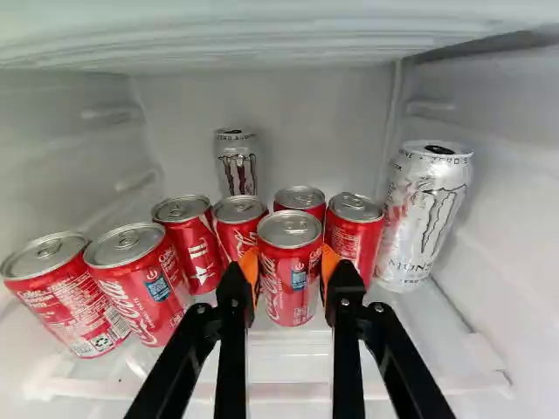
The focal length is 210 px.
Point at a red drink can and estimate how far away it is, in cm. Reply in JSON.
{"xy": [185, 216], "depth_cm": 19.4}
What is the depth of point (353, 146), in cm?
34.1
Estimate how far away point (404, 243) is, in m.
0.202
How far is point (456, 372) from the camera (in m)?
0.169
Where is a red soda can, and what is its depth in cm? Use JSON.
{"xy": [290, 233], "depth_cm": 16.7}
